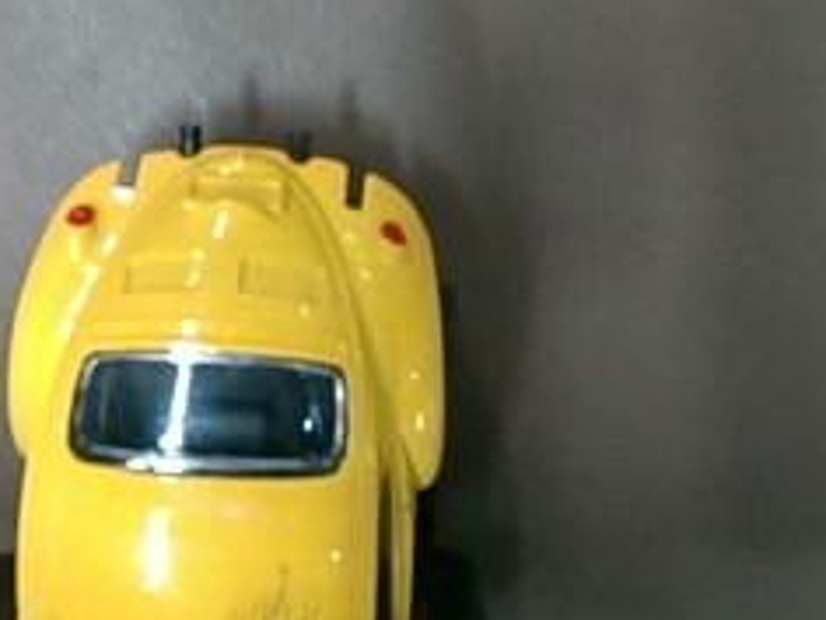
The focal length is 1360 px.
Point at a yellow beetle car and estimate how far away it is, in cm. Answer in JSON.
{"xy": [229, 324], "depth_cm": 12.9}
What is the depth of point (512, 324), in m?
0.17
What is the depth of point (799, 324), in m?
0.17
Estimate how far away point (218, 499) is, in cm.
12.5
